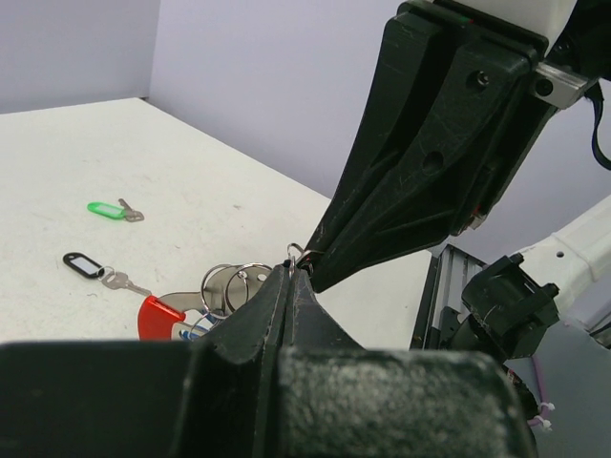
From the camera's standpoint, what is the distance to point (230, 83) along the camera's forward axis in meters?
0.769

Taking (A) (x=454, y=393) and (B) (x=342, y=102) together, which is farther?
(B) (x=342, y=102)

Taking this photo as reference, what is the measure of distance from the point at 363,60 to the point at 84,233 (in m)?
0.520

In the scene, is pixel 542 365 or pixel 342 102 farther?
pixel 342 102

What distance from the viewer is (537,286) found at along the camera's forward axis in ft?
1.226

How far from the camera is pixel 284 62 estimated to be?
27.95 inches

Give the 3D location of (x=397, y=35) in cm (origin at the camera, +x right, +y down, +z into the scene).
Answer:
(3.7, -7.8, 14.6)

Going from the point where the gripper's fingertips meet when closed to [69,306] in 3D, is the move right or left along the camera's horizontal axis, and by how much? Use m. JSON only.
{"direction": "left", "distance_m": 0.220}

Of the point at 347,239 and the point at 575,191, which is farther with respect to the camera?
the point at 575,191

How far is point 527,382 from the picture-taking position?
1.643 feet

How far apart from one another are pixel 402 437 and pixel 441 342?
50.5cm

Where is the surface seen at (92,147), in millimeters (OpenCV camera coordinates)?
(-336, -137, 592)

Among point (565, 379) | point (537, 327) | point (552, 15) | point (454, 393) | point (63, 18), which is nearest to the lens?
point (454, 393)

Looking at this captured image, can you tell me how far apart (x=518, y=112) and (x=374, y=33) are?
56.2cm

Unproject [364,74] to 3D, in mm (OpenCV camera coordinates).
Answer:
(108, -282, 665)

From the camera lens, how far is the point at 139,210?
50.7 centimetres

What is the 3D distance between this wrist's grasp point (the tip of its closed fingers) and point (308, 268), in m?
0.030

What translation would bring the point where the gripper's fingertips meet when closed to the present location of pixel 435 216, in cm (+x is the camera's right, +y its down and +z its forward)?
(6.9, -2.5, 3.2)

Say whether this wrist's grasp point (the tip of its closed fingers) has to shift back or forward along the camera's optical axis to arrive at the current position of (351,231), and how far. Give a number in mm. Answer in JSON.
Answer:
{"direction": "forward", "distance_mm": 19}

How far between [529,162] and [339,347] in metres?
0.679

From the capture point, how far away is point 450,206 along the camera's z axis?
0.180 meters

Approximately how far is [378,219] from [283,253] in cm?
38.2

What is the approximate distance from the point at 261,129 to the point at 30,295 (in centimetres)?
54.0

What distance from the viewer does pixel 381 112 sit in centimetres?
16.1

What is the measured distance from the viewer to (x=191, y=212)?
21.38 inches

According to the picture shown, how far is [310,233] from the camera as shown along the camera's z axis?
60.7 cm

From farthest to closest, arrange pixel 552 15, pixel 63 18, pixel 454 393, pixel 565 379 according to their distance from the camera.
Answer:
pixel 63 18 → pixel 565 379 → pixel 552 15 → pixel 454 393
